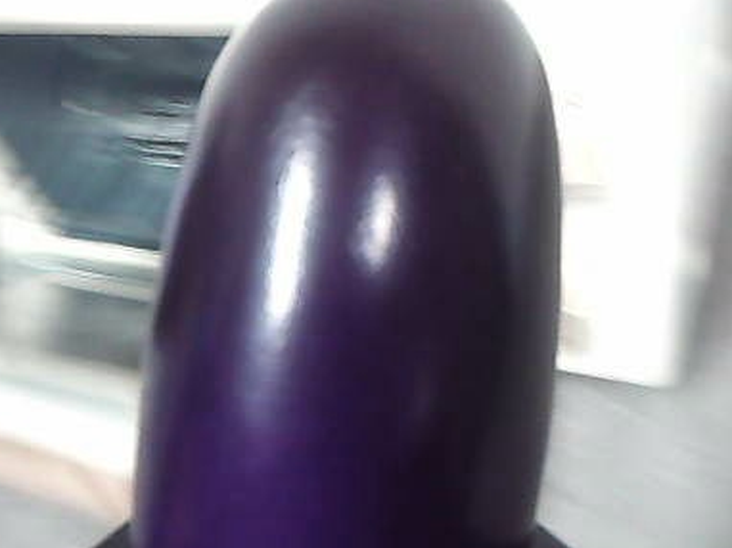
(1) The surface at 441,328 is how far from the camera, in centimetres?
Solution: 7.4 cm
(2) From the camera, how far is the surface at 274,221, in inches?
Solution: 3.0 in
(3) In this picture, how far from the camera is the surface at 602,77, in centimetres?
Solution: 25.2 cm
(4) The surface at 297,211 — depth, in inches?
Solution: 2.9 in
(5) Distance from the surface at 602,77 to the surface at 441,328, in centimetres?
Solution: 19.7 cm
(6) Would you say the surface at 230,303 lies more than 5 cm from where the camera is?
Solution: Yes
